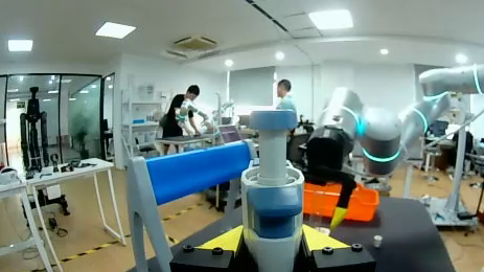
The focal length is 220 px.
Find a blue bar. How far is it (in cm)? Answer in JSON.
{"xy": [180, 175], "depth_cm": 32.4}
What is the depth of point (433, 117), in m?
0.59
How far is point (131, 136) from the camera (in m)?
3.82
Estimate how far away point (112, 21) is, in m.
2.34
